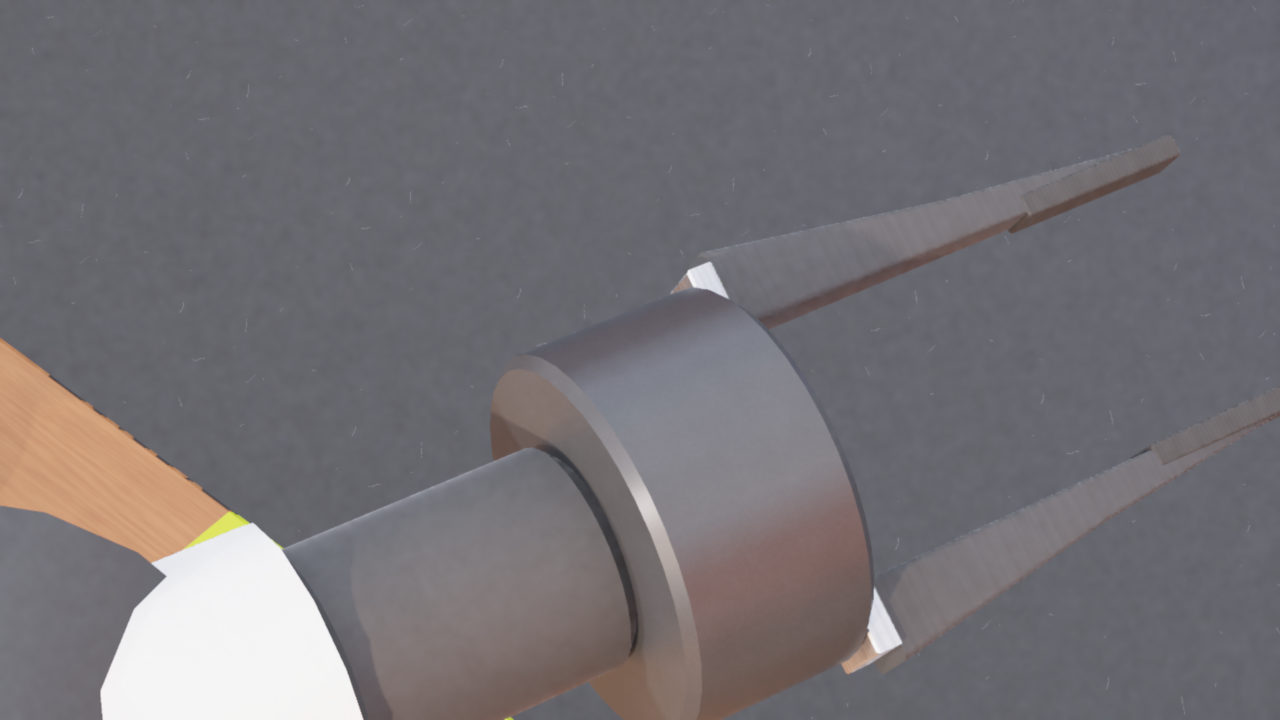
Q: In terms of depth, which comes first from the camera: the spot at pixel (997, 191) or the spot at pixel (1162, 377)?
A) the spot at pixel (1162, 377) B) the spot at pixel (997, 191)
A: B
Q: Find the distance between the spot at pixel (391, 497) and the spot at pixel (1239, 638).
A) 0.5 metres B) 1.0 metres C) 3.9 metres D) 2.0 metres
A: A
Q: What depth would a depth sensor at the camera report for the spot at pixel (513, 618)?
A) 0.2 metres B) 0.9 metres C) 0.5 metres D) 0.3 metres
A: C
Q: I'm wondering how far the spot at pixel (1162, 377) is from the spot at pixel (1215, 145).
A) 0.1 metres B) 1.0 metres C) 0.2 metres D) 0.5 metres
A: C
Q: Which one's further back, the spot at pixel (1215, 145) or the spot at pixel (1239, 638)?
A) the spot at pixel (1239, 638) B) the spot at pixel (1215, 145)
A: B
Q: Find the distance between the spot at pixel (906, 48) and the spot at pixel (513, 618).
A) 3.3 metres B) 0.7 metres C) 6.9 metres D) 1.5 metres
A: D
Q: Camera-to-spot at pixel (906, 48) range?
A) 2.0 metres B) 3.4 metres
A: A
